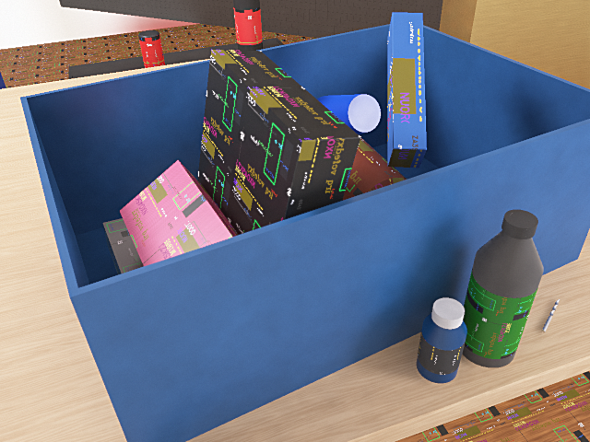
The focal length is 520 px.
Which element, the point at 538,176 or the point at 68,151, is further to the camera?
the point at 68,151

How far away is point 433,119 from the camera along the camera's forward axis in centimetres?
87.6

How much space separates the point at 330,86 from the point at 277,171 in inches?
17.62

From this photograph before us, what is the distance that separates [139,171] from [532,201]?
0.53 metres

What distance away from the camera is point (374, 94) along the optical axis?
902mm

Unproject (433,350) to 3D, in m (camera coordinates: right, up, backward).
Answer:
(0.140, -0.131, -0.530)

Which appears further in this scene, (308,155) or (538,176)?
(538,176)

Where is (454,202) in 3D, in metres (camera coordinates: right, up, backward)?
(0.155, 0.018, -0.511)

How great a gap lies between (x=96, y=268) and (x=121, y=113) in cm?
21.4

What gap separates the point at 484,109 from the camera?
0.77 meters

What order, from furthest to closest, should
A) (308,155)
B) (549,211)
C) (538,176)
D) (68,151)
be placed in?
(68,151), (549,211), (538,176), (308,155)

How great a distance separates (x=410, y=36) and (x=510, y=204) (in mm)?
237

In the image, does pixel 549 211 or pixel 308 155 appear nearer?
pixel 308 155

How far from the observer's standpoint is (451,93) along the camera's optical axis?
2.690 feet

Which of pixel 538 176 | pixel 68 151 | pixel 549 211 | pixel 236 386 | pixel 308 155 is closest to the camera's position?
pixel 308 155

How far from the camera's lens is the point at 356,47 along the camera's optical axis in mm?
835

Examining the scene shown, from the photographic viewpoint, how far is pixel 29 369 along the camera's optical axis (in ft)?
1.92

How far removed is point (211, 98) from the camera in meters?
0.56

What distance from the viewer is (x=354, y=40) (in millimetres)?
826

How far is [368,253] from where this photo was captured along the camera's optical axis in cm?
49.1

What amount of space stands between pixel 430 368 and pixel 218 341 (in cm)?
23.2

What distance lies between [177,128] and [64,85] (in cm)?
66.2

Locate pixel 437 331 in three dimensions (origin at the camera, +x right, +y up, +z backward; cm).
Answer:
(14.1, -11.0, -52.0)
